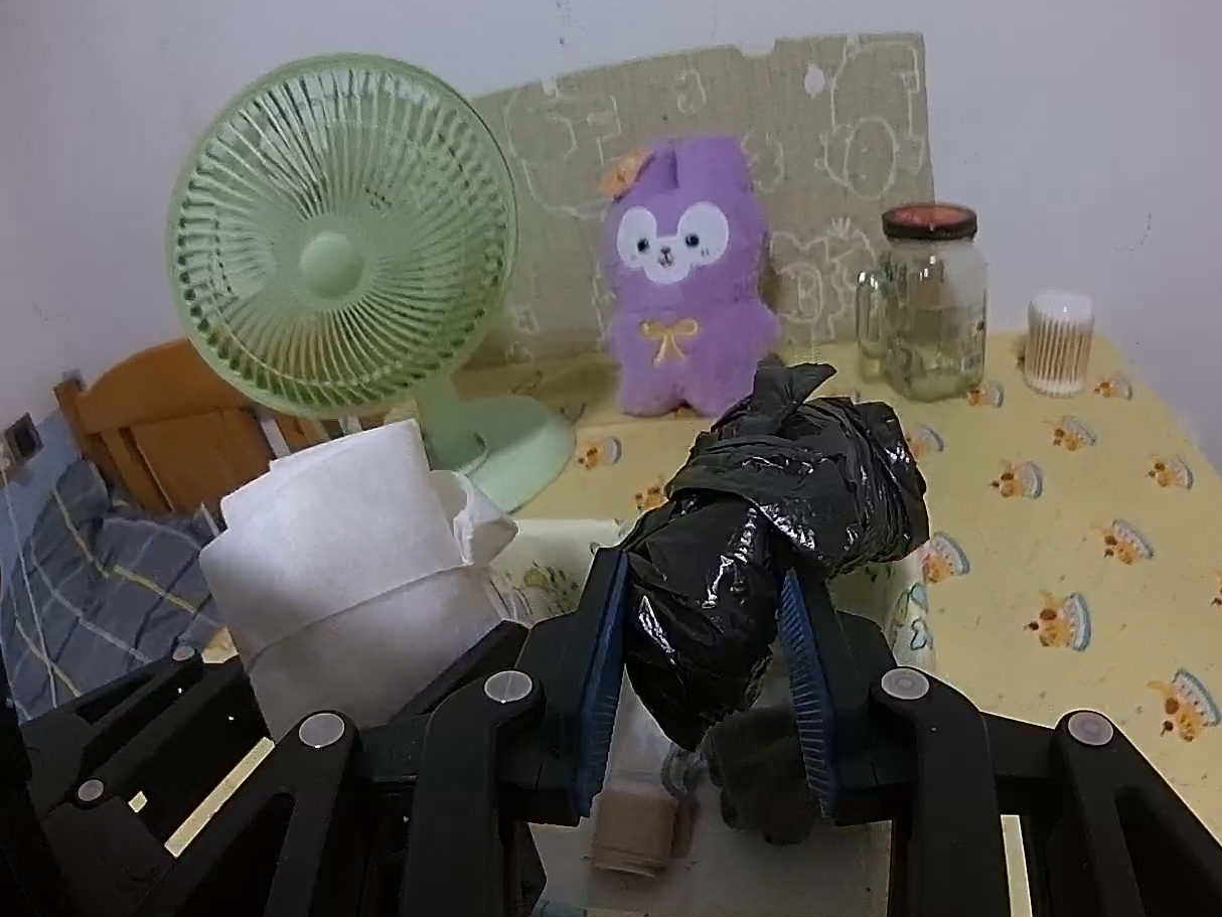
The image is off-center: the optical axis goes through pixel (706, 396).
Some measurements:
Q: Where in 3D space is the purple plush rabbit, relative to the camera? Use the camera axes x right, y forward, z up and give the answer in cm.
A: (-1.5, 45.5, 13.5)
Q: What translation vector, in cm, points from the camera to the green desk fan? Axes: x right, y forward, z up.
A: (-18.5, 27.0, 9.4)
